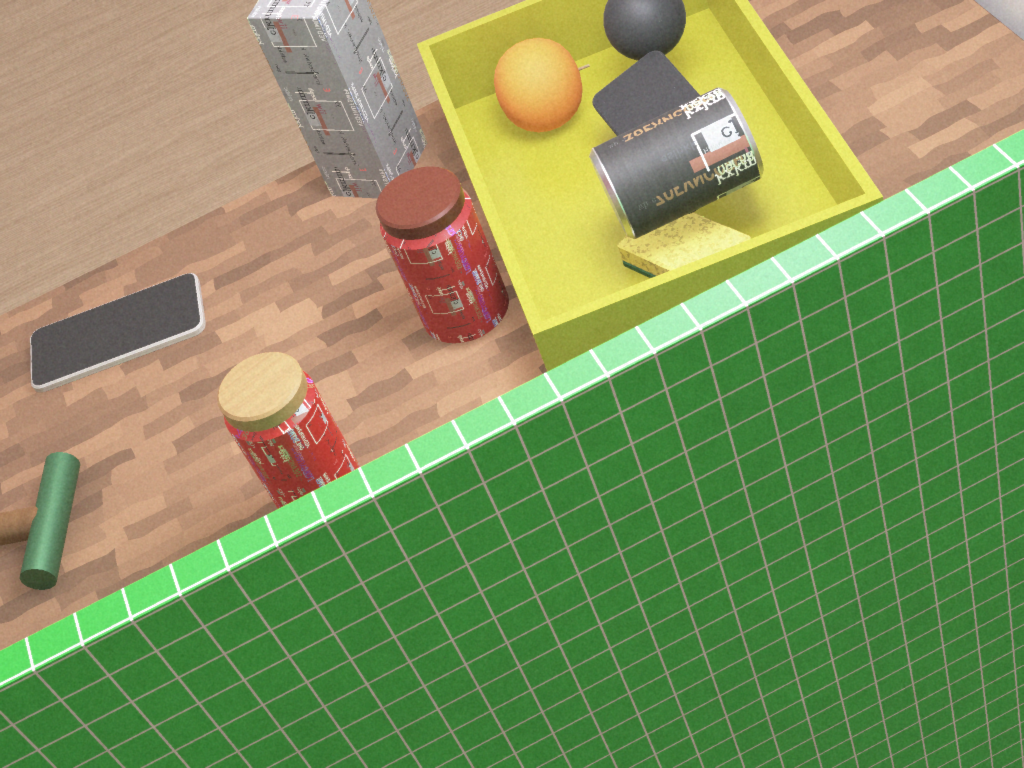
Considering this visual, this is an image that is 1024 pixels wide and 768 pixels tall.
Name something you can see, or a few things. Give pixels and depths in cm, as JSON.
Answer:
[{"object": "can", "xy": [677, 162], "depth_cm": 116.7}, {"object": "hammer", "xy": [44, 522], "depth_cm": 121.6}]

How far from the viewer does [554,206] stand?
1326mm

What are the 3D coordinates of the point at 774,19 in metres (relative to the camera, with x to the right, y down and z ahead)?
(0.226, -0.314, 1.411)

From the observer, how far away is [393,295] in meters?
1.314

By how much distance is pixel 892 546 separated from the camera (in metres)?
0.924

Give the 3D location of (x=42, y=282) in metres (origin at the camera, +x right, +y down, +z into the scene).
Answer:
(-0.792, -0.171, 2.762)

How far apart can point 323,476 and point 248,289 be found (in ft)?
0.987

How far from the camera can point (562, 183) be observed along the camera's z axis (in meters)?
1.342

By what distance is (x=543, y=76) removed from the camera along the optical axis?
4.373 feet

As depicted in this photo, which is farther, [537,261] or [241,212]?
[241,212]

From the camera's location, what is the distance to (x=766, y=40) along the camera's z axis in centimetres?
127.6

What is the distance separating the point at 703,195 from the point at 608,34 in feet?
0.674

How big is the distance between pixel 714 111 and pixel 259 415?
0.391 m

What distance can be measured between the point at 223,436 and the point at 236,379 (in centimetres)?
17.8

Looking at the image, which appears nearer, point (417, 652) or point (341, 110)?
point (417, 652)

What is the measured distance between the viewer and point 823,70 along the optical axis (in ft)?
4.431

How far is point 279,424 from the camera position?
107.7cm

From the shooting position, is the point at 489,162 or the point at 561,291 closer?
the point at 561,291
